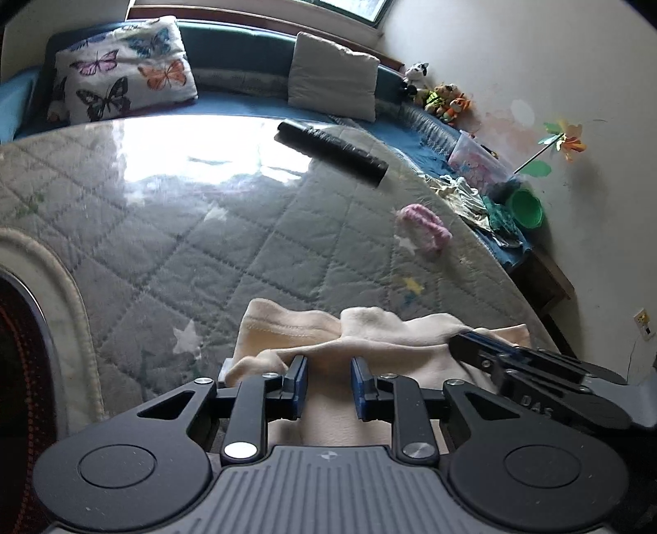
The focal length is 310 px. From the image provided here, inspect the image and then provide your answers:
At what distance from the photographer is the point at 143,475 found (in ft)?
0.150

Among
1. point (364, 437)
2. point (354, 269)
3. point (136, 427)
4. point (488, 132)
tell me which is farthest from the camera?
point (488, 132)

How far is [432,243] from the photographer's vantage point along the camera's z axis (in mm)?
339

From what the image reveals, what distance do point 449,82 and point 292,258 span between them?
2.253 metres

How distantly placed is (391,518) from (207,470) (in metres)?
0.038

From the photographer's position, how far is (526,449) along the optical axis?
0.053 metres

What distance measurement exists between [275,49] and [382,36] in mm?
1461

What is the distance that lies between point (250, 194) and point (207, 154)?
0.272 ft

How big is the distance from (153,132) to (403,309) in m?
0.340

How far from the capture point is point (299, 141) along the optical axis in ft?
1.256

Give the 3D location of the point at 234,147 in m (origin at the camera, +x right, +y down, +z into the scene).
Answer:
(-0.111, -0.164, 0.317)

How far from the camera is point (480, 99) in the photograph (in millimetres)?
1561

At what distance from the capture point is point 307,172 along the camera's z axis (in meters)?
0.338

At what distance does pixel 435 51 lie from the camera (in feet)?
5.573

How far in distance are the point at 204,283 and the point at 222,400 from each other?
0.121 meters

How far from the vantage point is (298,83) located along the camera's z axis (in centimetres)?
141.8

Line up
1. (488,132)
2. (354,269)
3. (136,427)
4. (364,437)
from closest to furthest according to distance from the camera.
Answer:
(136,427), (364,437), (354,269), (488,132)

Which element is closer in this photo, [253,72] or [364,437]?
[364,437]

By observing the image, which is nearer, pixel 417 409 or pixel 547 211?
pixel 417 409

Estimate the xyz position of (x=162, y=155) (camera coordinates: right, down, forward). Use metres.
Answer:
(-0.174, -0.138, 0.262)

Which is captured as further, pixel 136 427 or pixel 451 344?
pixel 451 344

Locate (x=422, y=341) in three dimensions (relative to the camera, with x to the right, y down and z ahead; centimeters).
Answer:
(6.3, 3.6, 19.9)

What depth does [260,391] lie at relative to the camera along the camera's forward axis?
3.53 inches
